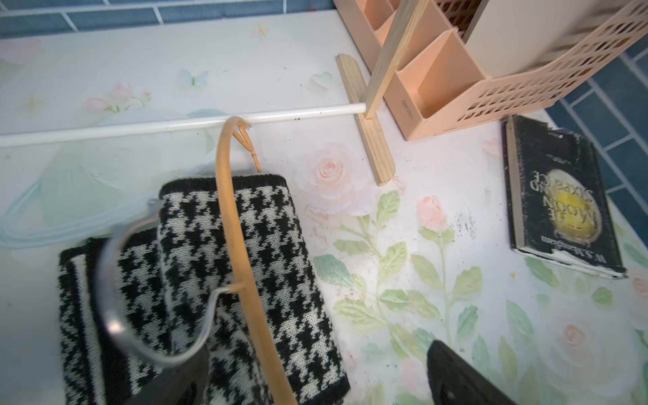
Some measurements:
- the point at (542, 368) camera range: 27.2 centimetres.
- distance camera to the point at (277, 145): 31.8 centimetres.
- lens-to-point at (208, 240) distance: 19.9 centimetres.
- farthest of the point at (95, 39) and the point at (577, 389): The point at (95, 39).
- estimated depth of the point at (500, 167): 35.9 centimetres.
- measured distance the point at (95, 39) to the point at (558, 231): 71.4 centimetres.
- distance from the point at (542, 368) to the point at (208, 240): 40.4 centimetres.
